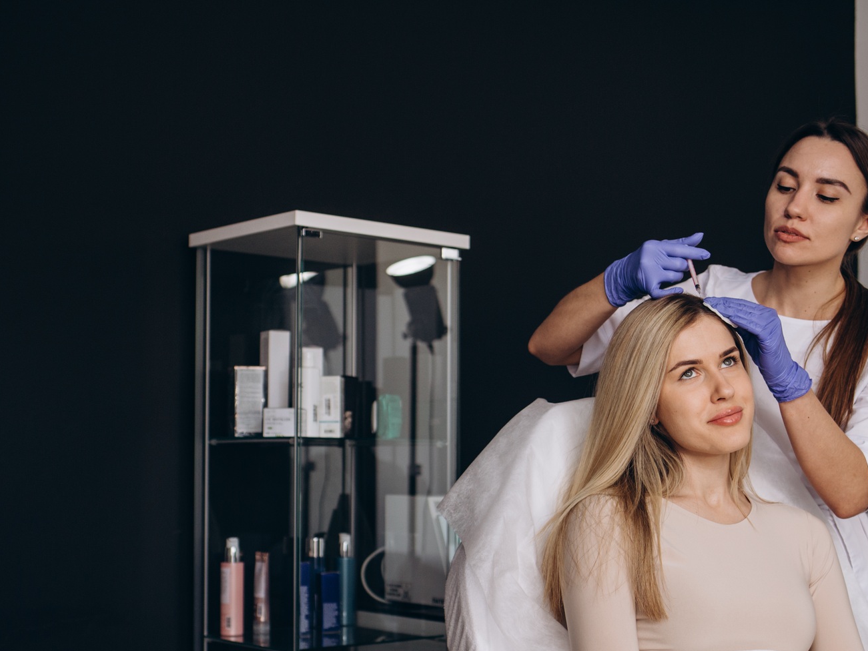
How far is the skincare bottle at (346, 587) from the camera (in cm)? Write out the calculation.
Opposite edges: (347, 532), (349, 639)
True size ≈ 25.2 cm
Size in the image = √((349 − 347)² + (639 − 532)²) = 107 px
Focal length ≈ 1090 px
Distance from the camera = focal length × true size ÷ size in the image = 1090 × 25.2 ÷ 107 = 256.7 cm
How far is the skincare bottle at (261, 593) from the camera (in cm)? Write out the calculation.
Opposite edges: (262, 551), (261, 645)
True size ≈ 21.5 cm
Size in the image = √((262 − 261)² + (645 − 551)²) = 94 px
Distance from the camera = focal length × true size ÷ size in the image = 1090 × 21.5 ÷ 94 = 249.3 cm
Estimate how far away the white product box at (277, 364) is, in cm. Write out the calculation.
Opposite edges: (275, 329), (275, 408)
True size ≈ 17.9 cm
Size in the image = 408 − 329 = 79 px
Distance from the camera = focal length × true size ÷ size in the image = 1090 × 17.9 ÷ 79 = 247.0 cm
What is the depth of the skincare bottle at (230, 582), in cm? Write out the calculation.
Opposite edges: (232, 536), (232, 640)
True size ≈ 23.9 cm
Size in the image = 640 − 536 = 104 px
Distance from the camera = focal length × true size ÷ size in the image = 1090 × 23.9 ÷ 104 = 250.5 cm
